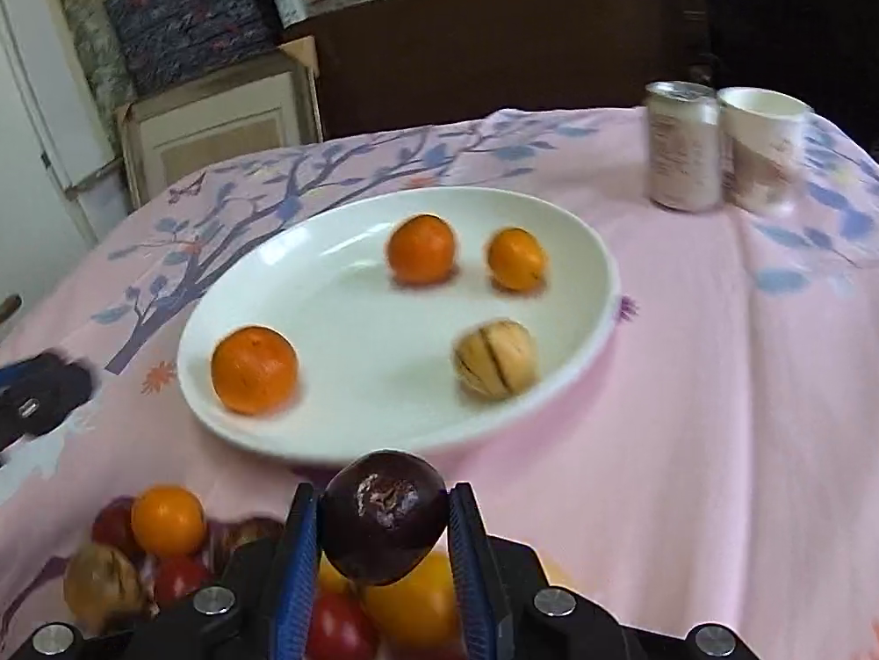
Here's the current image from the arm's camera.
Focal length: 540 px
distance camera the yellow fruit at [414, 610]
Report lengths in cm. Approximately 16.9 centimeters.
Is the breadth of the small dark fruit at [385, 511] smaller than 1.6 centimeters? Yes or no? No.
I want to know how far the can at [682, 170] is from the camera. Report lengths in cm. Approximately 33.4 centimeters.
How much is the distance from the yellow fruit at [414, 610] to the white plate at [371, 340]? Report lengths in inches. Approximately 7.1 inches.
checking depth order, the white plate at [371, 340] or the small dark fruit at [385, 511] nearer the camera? The small dark fruit.
